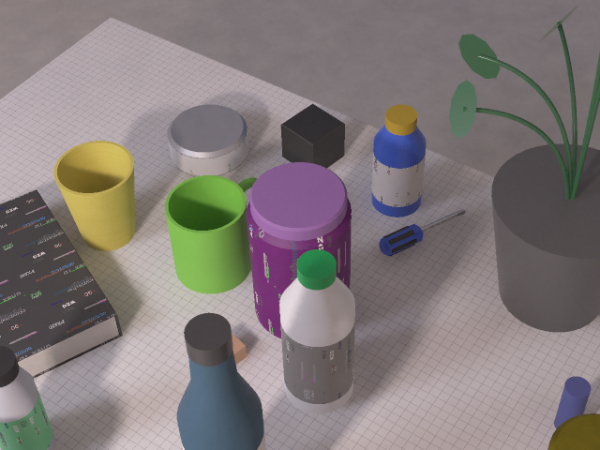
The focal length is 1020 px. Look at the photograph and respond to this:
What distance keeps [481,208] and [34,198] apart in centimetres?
45.0

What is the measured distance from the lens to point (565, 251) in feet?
2.713

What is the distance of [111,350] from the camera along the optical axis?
36.39 inches

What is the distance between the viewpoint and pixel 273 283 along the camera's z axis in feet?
2.847

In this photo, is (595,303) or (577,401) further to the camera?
(595,303)

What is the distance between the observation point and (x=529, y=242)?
0.835 meters

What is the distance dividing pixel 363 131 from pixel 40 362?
0.433 meters

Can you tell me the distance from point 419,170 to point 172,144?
0.262m

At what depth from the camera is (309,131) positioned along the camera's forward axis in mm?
1051

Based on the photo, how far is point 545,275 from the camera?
85.5 cm

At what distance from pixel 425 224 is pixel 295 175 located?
8.38 inches

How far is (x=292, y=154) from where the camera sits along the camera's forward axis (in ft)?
3.534

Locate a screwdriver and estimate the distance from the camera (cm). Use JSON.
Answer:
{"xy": [411, 235], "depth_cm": 98.9}

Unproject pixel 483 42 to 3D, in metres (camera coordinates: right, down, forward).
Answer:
(0.146, -0.145, 0.812)

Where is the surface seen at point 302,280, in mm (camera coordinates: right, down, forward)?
(2, 42, 775)

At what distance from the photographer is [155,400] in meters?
0.886

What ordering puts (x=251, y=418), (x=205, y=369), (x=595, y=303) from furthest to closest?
(x=595, y=303) → (x=251, y=418) → (x=205, y=369)

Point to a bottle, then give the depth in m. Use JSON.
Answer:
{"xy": [217, 393], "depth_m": 0.669}
